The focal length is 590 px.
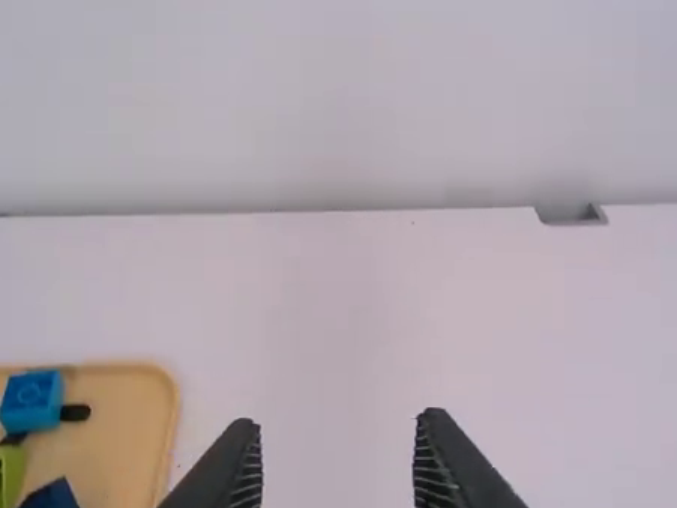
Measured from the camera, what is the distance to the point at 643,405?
0.410 metres

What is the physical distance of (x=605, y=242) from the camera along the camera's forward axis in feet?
1.784

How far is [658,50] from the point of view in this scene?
0.510 meters

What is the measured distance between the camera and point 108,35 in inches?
19.09

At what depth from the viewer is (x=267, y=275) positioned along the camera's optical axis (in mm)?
507

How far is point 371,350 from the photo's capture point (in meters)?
0.446

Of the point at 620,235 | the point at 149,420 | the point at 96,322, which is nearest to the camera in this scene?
the point at 149,420

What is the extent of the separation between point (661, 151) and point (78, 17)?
555 mm

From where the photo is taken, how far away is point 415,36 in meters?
0.495

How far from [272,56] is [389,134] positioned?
5.18 inches

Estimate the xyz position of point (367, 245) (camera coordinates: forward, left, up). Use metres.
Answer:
(0.538, -0.026, 0.008)

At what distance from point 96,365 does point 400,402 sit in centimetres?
21.6

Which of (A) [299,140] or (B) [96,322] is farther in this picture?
(A) [299,140]

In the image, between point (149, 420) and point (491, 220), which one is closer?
point (149, 420)

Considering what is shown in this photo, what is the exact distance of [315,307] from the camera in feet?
1.575

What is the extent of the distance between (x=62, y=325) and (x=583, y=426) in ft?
1.289

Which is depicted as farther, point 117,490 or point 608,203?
point 608,203

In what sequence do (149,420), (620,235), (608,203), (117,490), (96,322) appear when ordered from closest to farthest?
(117,490) → (149,420) → (96,322) → (620,235) → (608,203)

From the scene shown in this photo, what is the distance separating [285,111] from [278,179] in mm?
74

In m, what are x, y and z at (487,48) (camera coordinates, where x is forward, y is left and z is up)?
(0.504, -0.130, 0.179)

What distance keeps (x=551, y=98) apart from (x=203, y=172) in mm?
338

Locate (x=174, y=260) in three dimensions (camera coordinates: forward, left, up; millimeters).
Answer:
(522, 145, -6)

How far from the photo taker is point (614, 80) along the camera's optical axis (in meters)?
0.527
